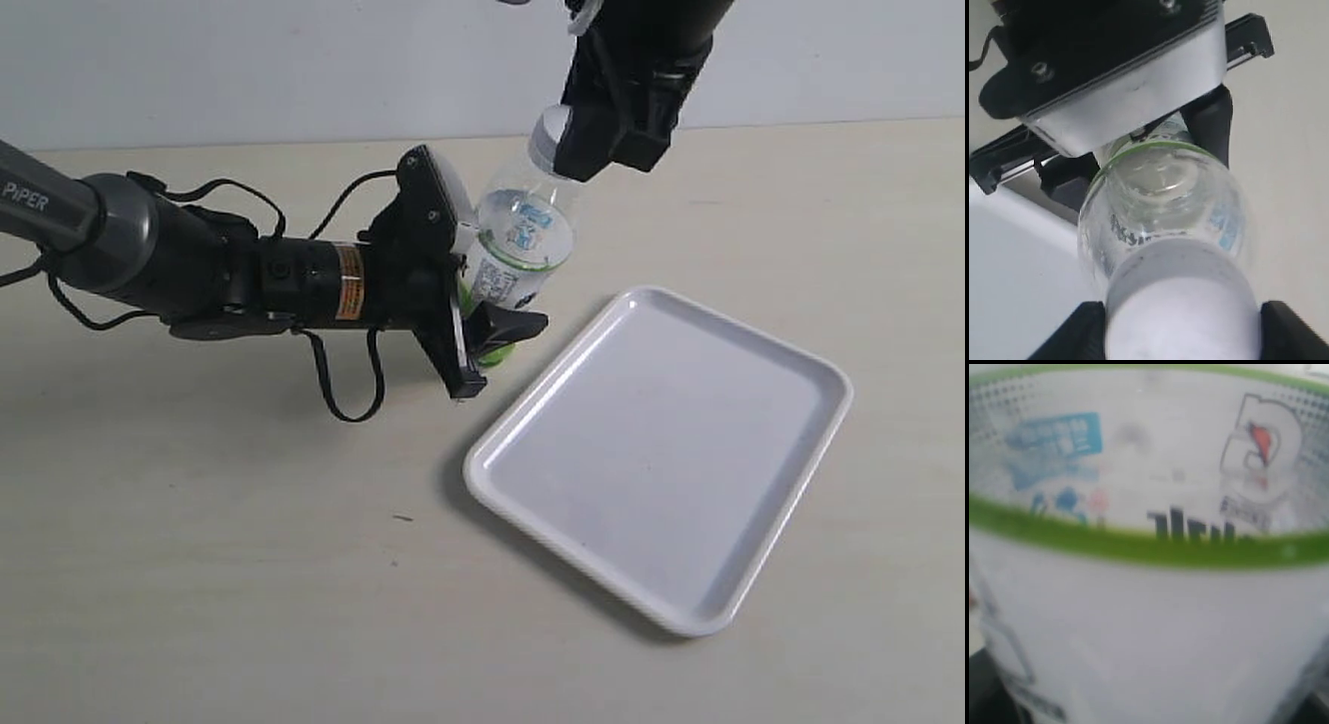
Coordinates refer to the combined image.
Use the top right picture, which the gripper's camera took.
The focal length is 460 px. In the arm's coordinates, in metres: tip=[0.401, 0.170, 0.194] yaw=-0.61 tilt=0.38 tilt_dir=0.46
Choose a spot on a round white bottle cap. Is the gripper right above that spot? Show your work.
Round white bottle cap: at (1180, 339)
Going straight down, the gripper lands at: (1118, 247)
Error right in the picture ≈ -0.005 m, ignoring height (the point only appears right of the landing spot because of the viewpoint)
Error up in the picture ≈ 0.007 m, ignoring height (the point only appears below the landing spot because of the viewpoint)
Picture right, in the arm's axes = (cos(yaw), sin(yaw)) = (cos(-0.61), sin(-0.61)) = (0.820, -0.573)
Picture up, in the arm's axes = (-sin(yaw), cos(yaw)) = (0.573, 0.820)
Move = error right × picture right + error up × picture up = -0.005 × (0.820, -0.573) + 0.007 × (0.573, 0.820) = (0.000, 0.009) m
Target = tip + move = (0.401, 0.170) + (0.000, 0.009) = (0.401, 0.179) m
Distance to move = √(0.000² + 0.009²) = 0.009 m
Lined up (within 0.02 m)? 0.009 < 0.02, so yes
